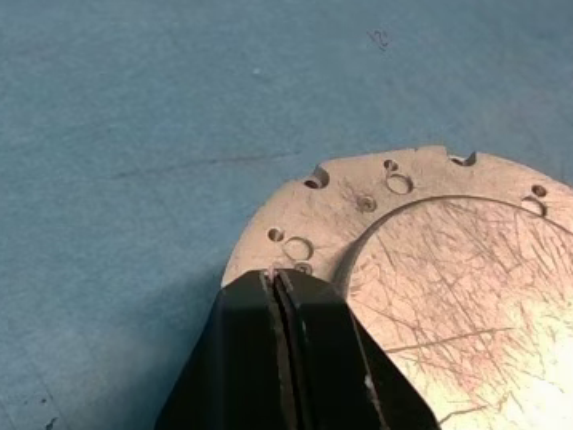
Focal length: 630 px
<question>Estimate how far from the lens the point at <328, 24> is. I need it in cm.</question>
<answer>23.0 centimeters.</answer>
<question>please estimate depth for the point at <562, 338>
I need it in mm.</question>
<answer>107 millimeters.</answer>
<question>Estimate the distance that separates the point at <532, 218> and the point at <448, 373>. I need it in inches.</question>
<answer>1.5 inches.</answer>
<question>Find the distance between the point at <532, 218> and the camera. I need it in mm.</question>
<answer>122 millimeters.</answer>
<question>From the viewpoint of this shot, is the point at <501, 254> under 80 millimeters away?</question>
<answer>No.</answer>
